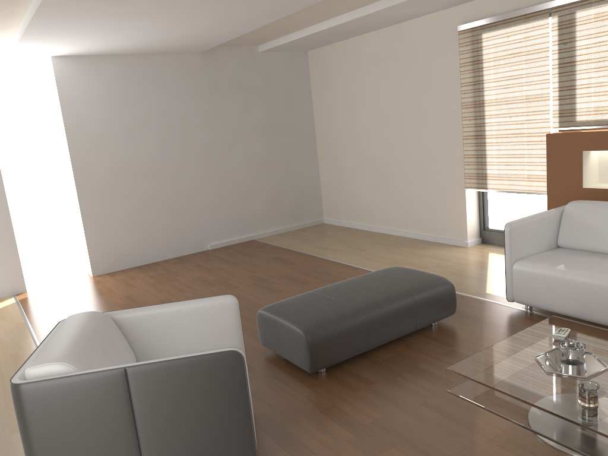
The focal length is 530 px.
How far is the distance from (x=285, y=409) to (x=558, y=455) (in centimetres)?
134

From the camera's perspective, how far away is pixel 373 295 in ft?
11.5

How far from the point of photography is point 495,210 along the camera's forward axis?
18.7 ft

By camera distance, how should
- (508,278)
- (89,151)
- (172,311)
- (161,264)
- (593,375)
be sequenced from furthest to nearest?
(161,264), (89,151), (508,278), (172,311), (593,375)

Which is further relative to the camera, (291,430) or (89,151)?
(89,151)

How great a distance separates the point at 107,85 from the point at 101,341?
14.7 ft

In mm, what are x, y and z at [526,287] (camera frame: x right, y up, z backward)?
(1588, -426, -3761)

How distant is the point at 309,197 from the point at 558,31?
162 inches

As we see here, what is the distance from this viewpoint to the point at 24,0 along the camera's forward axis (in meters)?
3.81

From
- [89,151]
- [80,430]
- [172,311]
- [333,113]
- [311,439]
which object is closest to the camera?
[80,430]

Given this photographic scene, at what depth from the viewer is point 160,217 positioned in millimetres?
6600

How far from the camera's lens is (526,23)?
15.5ft

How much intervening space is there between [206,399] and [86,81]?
4951mm

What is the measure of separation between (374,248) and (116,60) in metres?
3.72

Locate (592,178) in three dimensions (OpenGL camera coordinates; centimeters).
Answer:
(251, 43, -457)

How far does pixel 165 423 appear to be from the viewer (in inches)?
83.4

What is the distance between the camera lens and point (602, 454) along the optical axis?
1.94m

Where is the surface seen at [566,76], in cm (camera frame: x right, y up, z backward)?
(225, 130, -451)

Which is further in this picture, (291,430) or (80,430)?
(291,430)

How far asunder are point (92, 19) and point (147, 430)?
3.46 meters

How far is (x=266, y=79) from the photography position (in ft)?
23.7

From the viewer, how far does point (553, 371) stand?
2391 millimetres

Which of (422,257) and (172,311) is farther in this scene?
(422,257)
